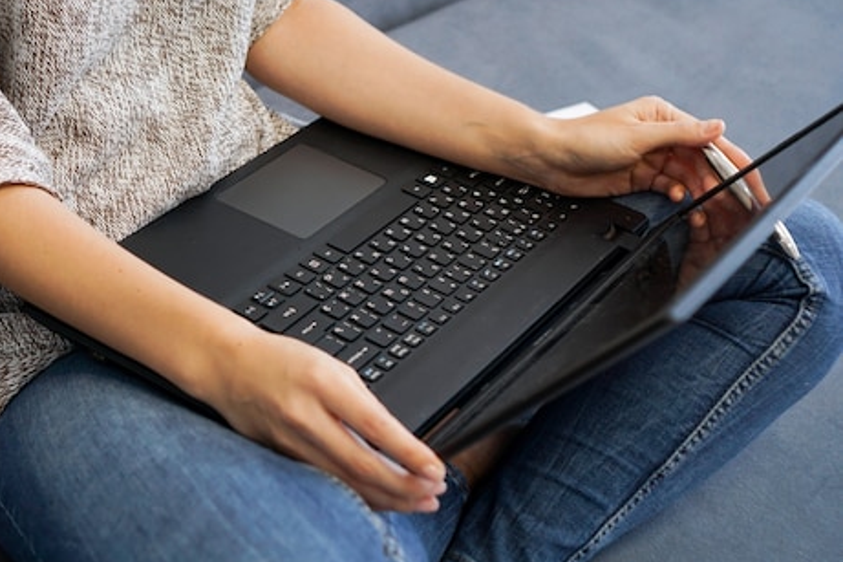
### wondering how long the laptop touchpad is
~0.12 meters

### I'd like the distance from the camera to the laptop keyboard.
~1.39 meters

